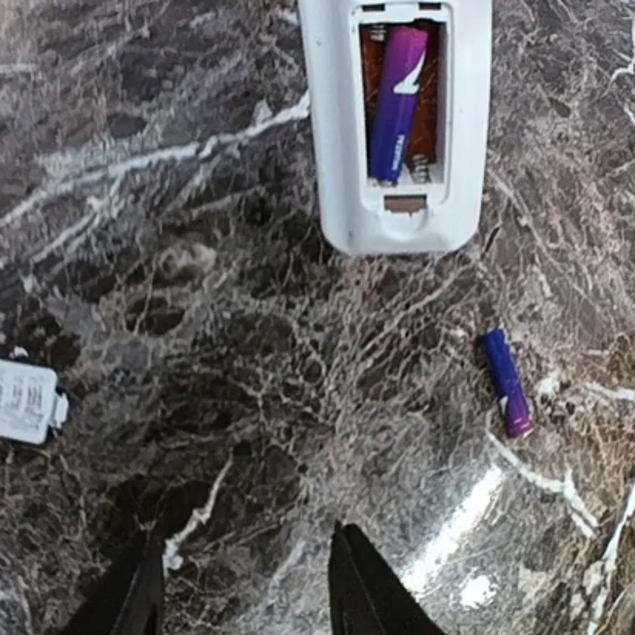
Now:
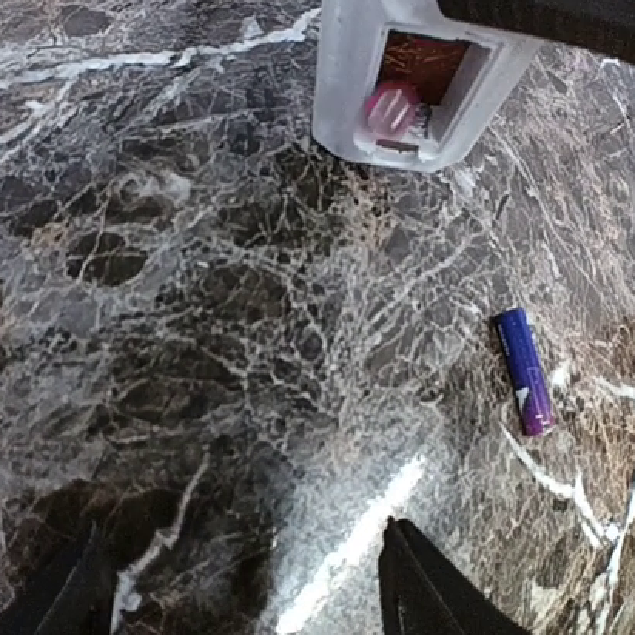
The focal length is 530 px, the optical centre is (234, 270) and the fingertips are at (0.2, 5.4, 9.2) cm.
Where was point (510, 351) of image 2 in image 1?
[492, 365]
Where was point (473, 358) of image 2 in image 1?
[458, 373]
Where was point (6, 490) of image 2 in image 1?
[87, 483]
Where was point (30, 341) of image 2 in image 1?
[101, 378]
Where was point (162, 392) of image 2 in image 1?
[198, 410]
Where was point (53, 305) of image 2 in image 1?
[117, 352]
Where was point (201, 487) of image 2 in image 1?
[227, 479]
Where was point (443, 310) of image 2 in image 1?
[429, 336]
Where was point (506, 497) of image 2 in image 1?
[490, 490]
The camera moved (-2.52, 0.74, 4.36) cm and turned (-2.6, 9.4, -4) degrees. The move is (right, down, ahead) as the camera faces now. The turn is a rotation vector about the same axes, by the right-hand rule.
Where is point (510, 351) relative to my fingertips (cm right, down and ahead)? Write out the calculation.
Same point in image 1: (492, 365)
Lens distortion: significant, but it mostly cancels in the depth
With the camera's turn undone = (492, 365) rotated by (2.6, -9.4, 4) degrees = (384, 349)
Shift in x = 384 - 510 = -126 px
Pixels from centre = 384 - 234 = 150 px
Depth = (focal length * move right - pixels from centre * move ahead) / shift = (530 * (-2.52) - 150 * 4.36) / (-126) = (-1335.6 - 654) / (-126) = -1989.6 / (-126) = 15.8 cm
Right of the camera ≈ 9.2 cm
Down from the camera ≈ 2.7 cm
Offset = (right, down, depth) - fingertips = (9.2, 2.7, 15.8) - (0.2, 5.4, 9.2) = (9.0, -2.7, 6.6) cm
Between the fingers? no
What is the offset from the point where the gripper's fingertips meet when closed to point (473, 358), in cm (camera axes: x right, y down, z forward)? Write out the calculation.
Same point in image 1: (458, 373)
Lens distortion: significant, but it mostly cancels in the depth
With the camera's turn undone = (458, 373) rotated by (2.6, -9.4, 4) degrees = (354, 355)
Shift in x = 354 - 473 = -119 px
Pixels from centre = 354 - 234 = 120 px
Depth = (focal length * move right - pixels from centre * move ahead) / shift = (530 * (-2.52) - 120 * 4.36) / (-119) = (-1335.6 - 523.2) / (-119) = -1858.8 / (-119) = 15.6 cm
Right of the camera ≈ 7.6 cm
Down from the camera ≈ 2.8 cm
Offset = (right, down, depth) - fingertips = (7.6, 2.8, 15.6) - (0.2, 5.4, 9.2) = (7.4, -2.6, 6.4) cm
Between the fingers? no
